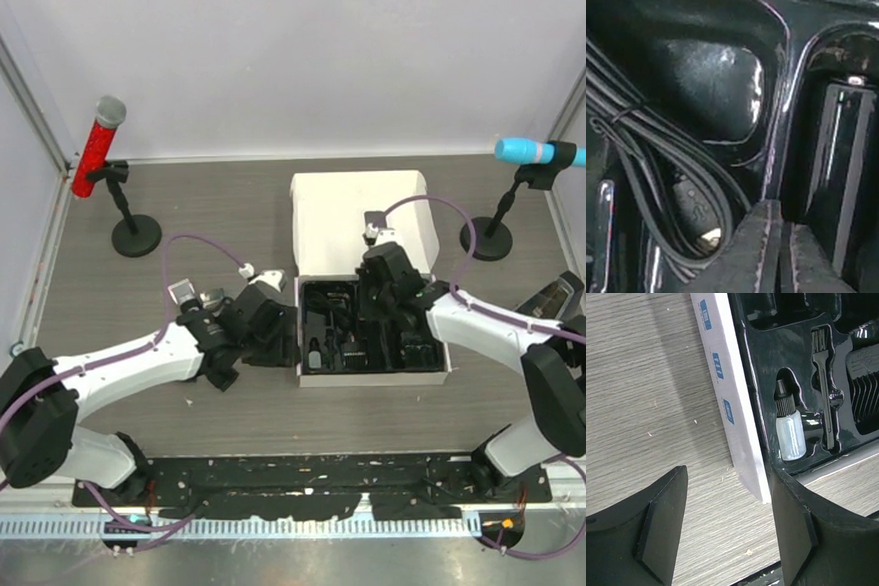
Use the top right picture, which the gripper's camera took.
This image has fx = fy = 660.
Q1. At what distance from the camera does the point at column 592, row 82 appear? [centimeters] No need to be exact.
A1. It's 18 cm away.

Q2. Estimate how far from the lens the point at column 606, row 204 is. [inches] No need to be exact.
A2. Roughly 7 in.

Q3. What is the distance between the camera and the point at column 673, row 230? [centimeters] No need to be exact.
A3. Its depth is about 18 cm.

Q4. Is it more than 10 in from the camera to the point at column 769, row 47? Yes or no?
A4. no

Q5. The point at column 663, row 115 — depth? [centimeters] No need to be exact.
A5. Approximately 18 cm.

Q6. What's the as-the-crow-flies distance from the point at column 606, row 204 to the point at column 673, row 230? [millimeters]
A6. They're about 19 mm apart.

